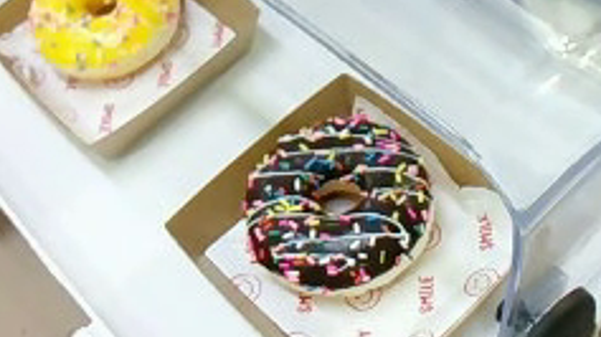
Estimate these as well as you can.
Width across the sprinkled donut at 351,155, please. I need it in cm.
approx. 9.1 centimetres

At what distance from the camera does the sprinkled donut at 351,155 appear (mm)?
approx. 452 millimetres

